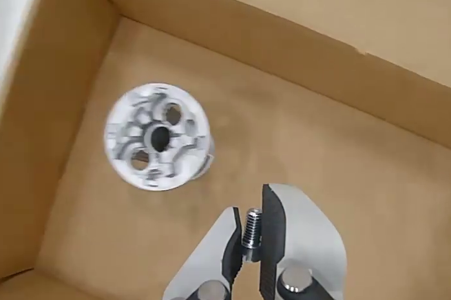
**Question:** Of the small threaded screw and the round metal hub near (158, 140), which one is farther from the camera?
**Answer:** Comparing the round metal hub near (158, 140) with the small threaded screw, the object at greater depth is the round metal hub.

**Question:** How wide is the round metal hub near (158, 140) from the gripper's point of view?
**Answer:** To fit around the round metal hub near (158, 140), the fingers should spread 5.7 cm.

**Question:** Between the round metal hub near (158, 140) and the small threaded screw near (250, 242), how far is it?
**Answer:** The estimated distance from the round metal hub near (158, 140) to the small threaded screw near (250, 242) is 8.5 cm.

